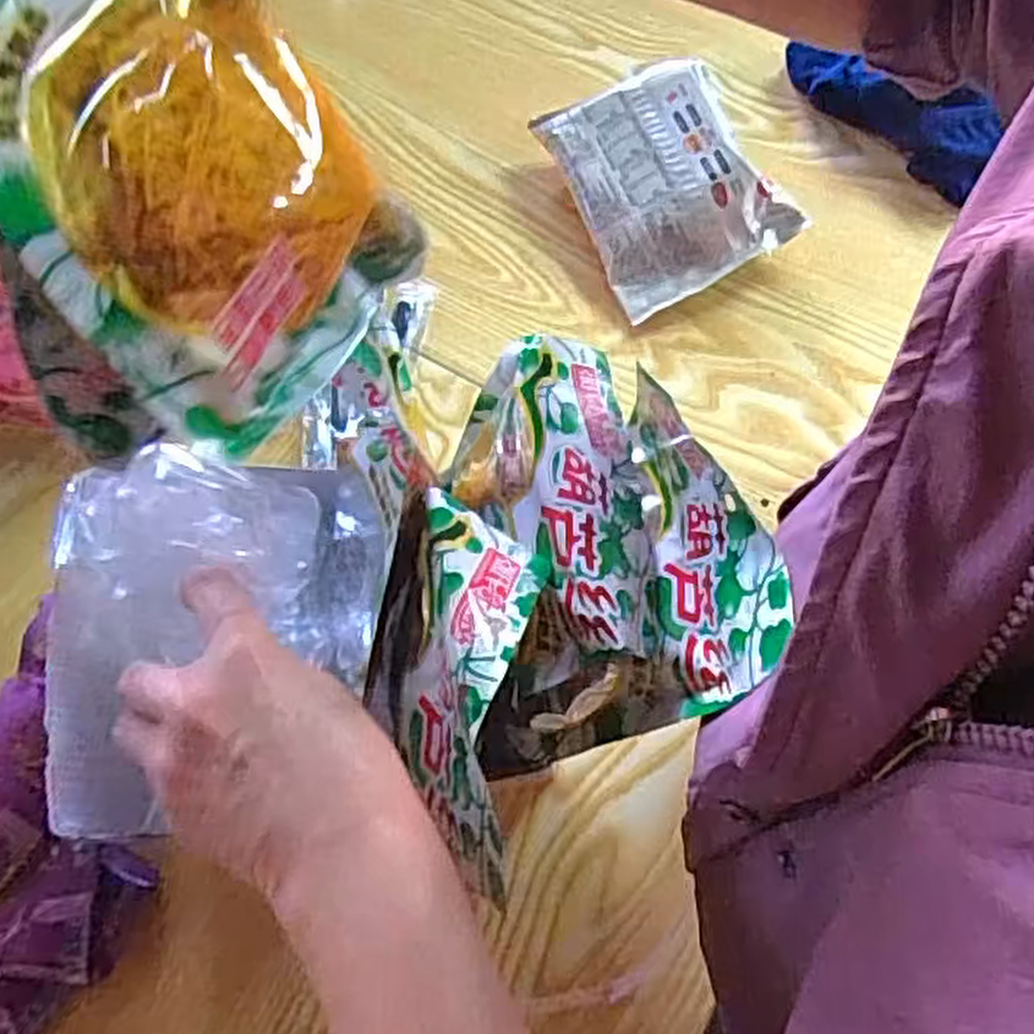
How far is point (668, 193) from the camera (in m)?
0.642
